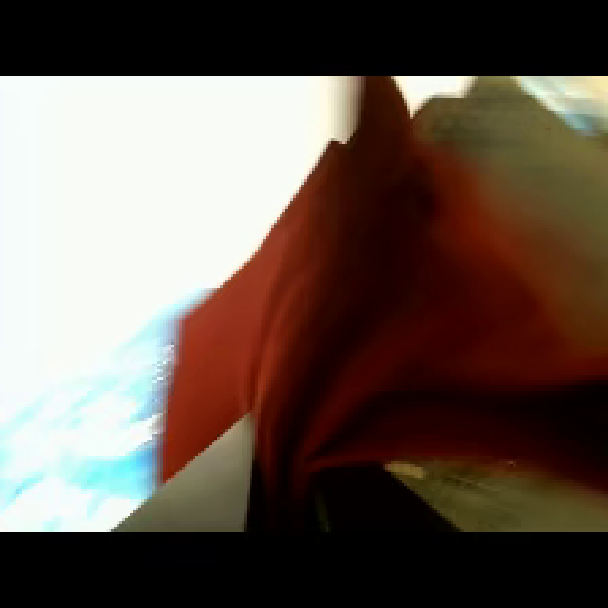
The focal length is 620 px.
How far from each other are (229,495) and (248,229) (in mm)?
614

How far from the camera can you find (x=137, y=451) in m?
0.690

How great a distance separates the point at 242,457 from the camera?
0.133m

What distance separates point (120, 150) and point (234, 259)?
18.0cm

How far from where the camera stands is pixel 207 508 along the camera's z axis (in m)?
0.109

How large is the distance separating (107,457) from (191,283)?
0.217 m

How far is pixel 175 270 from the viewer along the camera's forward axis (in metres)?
0.722

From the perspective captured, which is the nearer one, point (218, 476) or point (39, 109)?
point (218, 476)

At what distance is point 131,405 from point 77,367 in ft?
0.270

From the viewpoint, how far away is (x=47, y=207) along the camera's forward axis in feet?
2.401

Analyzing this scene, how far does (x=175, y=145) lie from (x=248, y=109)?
0.092 meters

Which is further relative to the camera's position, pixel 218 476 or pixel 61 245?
pixel 61 245

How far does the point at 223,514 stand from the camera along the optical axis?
0.111m

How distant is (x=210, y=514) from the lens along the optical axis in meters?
0.107

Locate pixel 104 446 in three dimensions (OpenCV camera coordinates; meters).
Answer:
(-0.179, 0.121, 0.698)

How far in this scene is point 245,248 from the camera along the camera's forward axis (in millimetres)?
709

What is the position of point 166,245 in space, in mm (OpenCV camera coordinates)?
(-114, -109, 730)

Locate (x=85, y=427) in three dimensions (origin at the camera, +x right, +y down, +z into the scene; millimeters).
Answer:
(-203, 101, 706)

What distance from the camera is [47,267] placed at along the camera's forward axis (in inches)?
29.15
